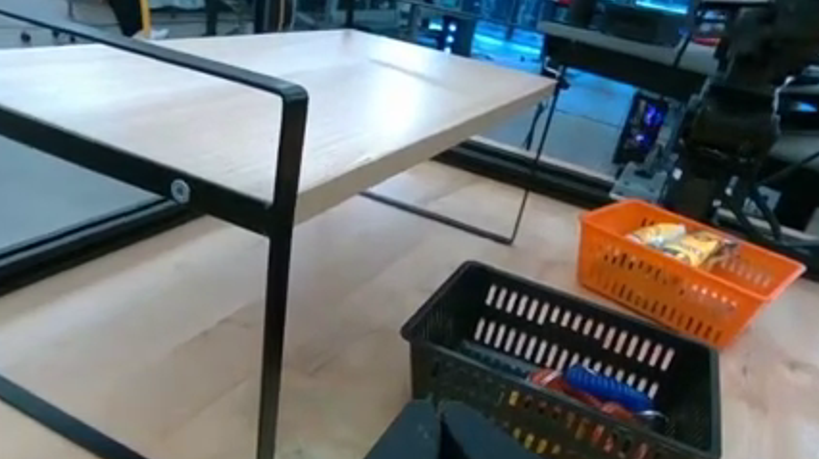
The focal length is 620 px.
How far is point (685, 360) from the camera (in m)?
0.367
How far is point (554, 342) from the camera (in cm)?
39.8
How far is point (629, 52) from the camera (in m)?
1.065
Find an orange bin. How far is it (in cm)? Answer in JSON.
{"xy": [706, 300], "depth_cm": 47.0}
